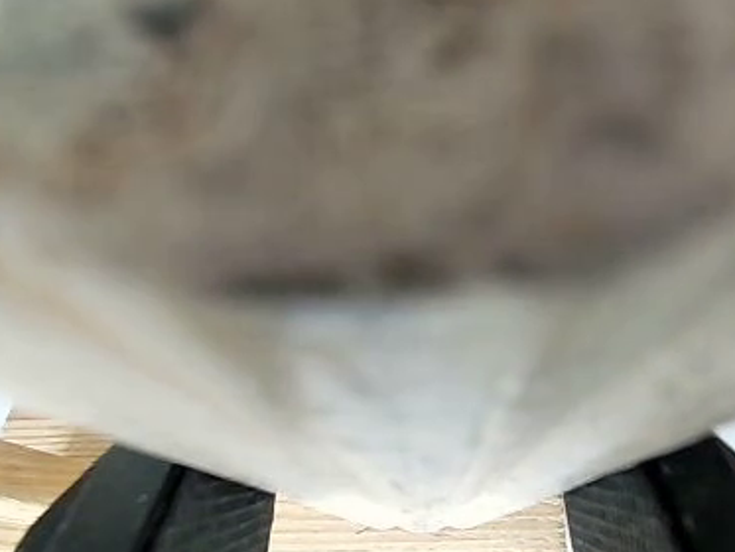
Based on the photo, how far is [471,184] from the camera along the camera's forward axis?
0.213ft

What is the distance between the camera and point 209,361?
6.0 cm

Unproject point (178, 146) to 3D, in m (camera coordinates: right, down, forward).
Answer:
(-0.023, -0.016, 0.075)

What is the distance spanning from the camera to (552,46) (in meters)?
0.07

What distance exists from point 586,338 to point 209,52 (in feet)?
0.21

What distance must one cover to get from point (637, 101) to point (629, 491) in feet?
0.14

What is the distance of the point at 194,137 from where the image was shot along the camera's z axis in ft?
0.25

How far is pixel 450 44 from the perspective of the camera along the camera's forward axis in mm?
78

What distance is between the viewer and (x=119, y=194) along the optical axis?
72 mm

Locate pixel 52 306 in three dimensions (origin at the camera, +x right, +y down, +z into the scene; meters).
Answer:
(-0.034, 0.003, 0.068)

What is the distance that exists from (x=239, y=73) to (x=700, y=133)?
57mm

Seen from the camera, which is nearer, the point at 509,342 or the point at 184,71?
the point at 509,342

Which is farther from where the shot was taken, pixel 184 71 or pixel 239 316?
pixel 184 71

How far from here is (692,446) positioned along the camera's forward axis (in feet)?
0.21

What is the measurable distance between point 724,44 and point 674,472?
5.0cm

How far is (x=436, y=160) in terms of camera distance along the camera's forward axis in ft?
0.22

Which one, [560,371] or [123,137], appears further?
[123,137]

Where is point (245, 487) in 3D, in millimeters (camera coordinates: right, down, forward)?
(-15, 26, 73)

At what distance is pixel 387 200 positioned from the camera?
0.215 feet

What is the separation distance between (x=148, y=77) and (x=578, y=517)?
85 mm

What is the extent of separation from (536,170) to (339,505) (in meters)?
0.05
